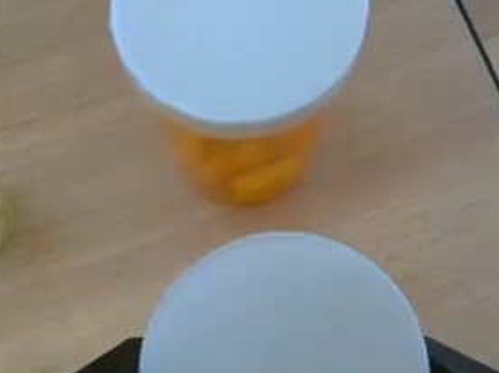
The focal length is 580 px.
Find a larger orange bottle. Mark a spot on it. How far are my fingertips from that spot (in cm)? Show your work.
Where the fingertips would meet: at (282, 362), depth ~ 10.9 cm
Larger orange bottle: at (241, 61), depth ~ 10.8 cm
Ahead = object depth - fingertip depth = 10.8 - 10.9 = -0.1 cm
Right of the fingertips ~ -0.8 cm
Down from the fingertips ~ -5.6 cm
Distance = sqrt(ahead**2 + right**2 + down**2) = sqrt((-0.1)**2 + (-0.8)**2 + (-5.6)**2) = 5.7 cm
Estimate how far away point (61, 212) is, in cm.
16.8
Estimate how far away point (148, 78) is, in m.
0.107
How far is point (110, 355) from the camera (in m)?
0.096
